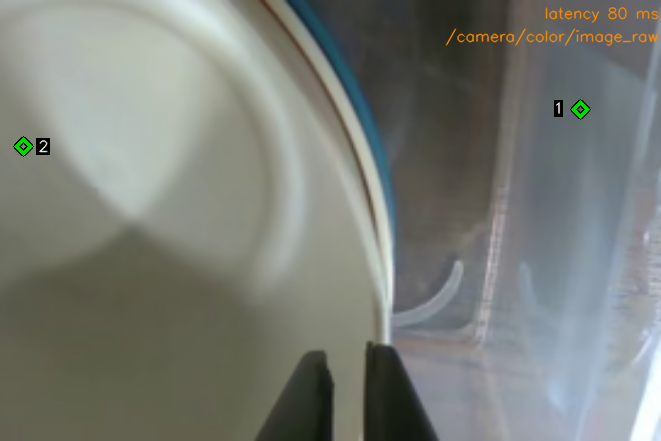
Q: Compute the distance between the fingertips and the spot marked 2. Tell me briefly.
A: Distance is 0.130 meters.
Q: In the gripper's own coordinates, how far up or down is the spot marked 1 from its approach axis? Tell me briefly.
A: Move 0.010 meters up.
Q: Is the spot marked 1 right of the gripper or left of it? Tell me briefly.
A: That's right.
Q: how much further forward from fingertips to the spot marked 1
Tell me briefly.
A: Looks like 0.100 meters.
